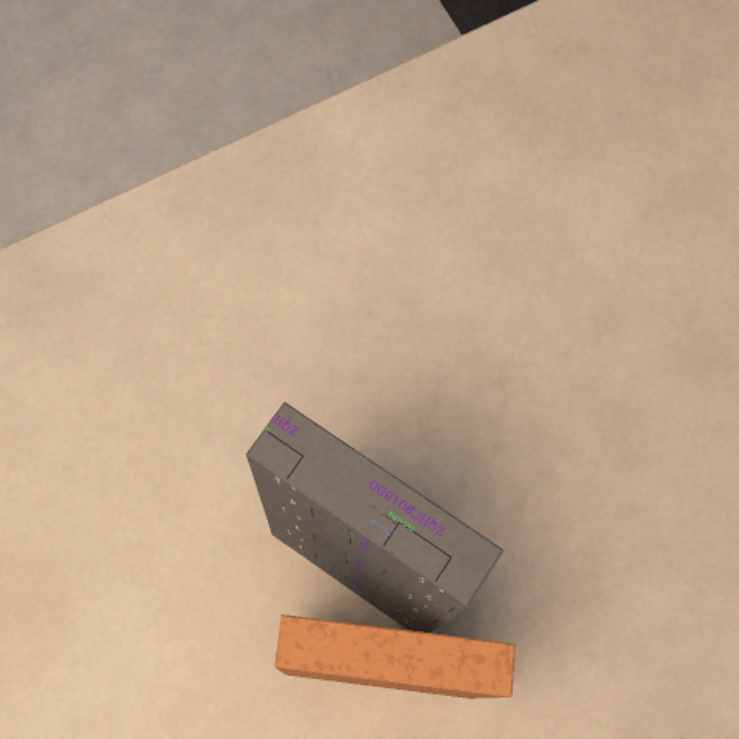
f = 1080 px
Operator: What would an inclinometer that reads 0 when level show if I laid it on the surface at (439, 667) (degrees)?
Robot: 0°.
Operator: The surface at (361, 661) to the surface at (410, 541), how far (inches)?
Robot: 3 inches.
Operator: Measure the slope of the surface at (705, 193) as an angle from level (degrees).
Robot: 0°.
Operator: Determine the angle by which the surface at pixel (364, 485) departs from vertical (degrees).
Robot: 90°.
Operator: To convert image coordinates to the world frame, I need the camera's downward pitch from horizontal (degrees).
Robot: 73°.
